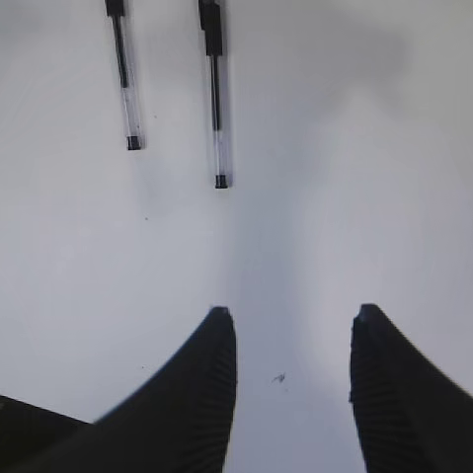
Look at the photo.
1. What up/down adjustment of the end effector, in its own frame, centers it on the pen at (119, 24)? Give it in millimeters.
Up: 57 mm
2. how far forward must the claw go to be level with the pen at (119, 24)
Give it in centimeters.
23.2 cm
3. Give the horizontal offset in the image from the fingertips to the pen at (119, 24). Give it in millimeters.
Left: 101 mm
